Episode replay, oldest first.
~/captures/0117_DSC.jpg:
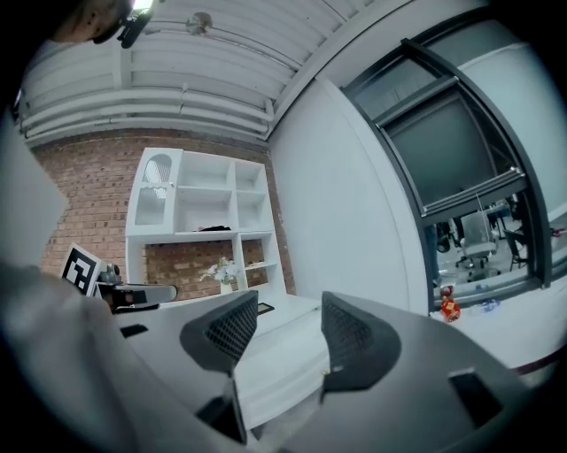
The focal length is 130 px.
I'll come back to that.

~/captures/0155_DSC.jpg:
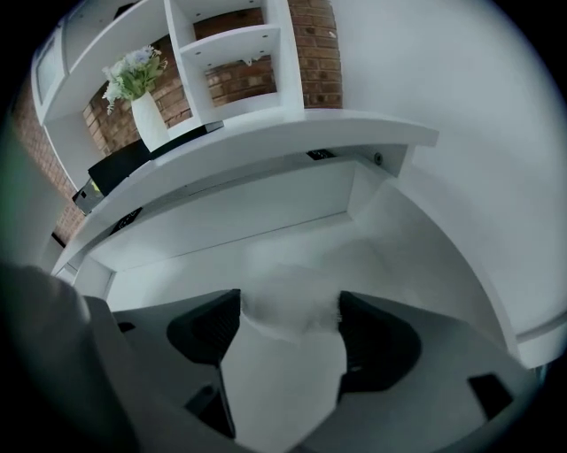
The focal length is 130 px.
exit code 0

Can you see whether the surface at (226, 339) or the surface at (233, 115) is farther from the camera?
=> surface at (233, 115)
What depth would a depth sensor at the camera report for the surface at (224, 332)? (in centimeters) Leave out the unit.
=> 6.2
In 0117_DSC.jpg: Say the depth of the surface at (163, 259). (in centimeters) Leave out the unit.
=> 77.9
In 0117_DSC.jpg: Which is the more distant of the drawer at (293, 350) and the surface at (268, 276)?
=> surface at (268, 276)
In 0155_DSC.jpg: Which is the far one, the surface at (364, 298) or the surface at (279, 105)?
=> surface at (279, 105)
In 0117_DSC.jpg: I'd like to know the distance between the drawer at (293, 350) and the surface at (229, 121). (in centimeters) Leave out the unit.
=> 183.5
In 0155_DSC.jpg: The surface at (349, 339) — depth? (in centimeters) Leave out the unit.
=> 6.2
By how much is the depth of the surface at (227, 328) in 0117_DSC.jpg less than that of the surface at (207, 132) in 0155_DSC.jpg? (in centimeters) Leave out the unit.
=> 9.0
